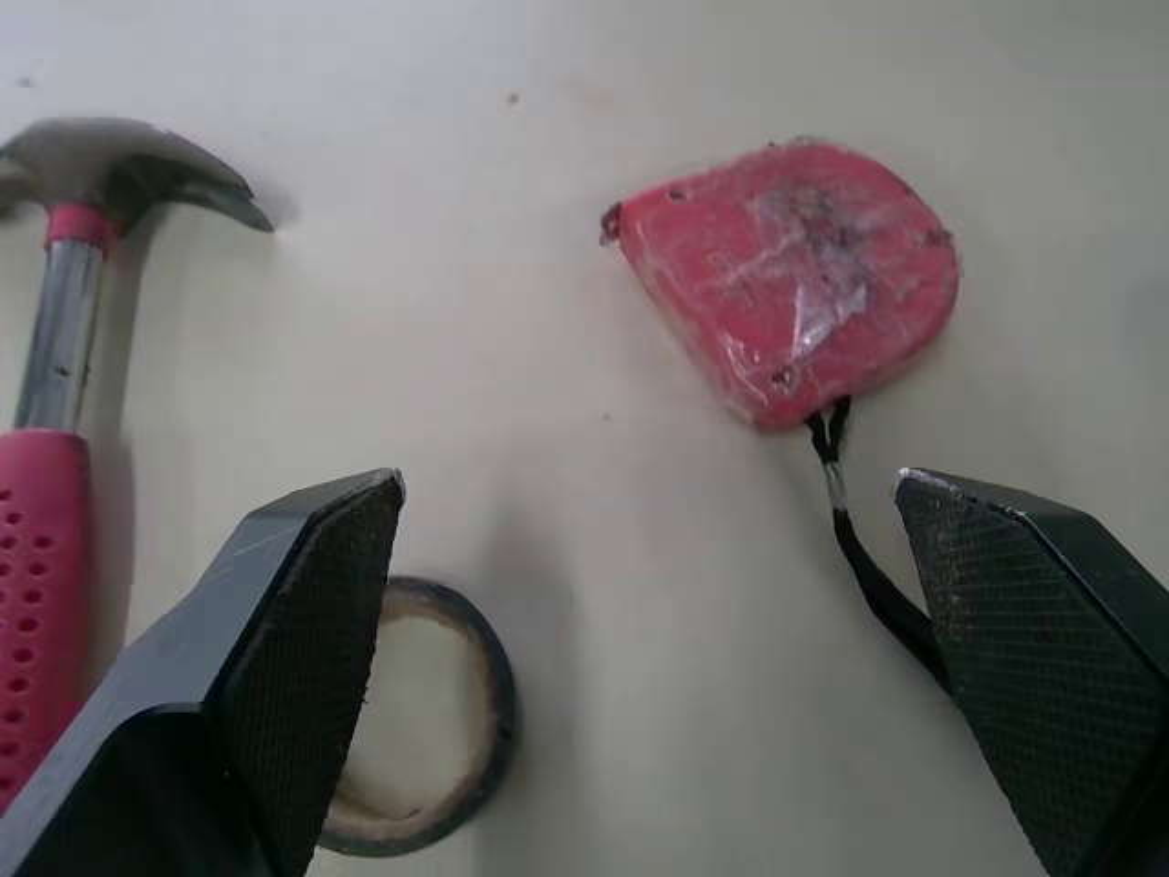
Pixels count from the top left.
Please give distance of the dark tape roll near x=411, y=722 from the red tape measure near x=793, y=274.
Best guess: 10.5 cm.
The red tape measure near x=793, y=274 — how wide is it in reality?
About 5.8 cm.
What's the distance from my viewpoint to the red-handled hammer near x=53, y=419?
The camera is 12.9 cm from the red-handled hammer near x=53, y=419.
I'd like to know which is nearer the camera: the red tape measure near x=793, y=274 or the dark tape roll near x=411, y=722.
The dark tape roll is nearer.
